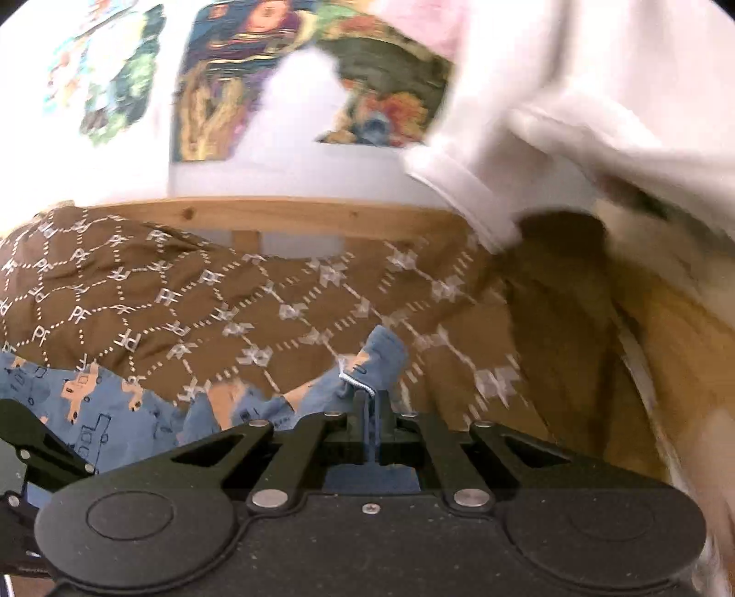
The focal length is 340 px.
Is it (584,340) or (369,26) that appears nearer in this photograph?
(584,340)

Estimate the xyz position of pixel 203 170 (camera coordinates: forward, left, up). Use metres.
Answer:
(0.535, 0.312, 0.271)

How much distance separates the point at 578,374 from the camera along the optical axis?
26.5cm

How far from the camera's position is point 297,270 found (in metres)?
0.488

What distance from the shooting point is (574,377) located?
0.865ft

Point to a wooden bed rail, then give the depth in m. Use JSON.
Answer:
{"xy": [285, 218], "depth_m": 0.499}

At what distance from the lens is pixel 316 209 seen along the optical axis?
487mm

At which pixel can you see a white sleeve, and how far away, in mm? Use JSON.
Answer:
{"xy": [551, 138], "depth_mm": 128}

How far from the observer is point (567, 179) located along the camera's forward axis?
0.468 m

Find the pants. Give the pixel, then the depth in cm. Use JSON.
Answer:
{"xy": [92, 404], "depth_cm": 27.5}

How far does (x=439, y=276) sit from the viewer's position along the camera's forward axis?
1.267 ft

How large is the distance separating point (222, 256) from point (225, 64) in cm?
36.0

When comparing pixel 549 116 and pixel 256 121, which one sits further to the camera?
pixel 256 121

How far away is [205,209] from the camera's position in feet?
1.641

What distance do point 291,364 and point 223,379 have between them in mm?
72

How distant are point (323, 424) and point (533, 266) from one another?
313 millimetres

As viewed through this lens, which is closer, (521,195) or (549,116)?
(549,116)

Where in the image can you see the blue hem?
(377, 356)

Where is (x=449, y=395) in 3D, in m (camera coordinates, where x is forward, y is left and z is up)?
(0.249, -0.058, -0.059)

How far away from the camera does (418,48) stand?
1.375ft

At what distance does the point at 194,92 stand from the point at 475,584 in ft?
2.330
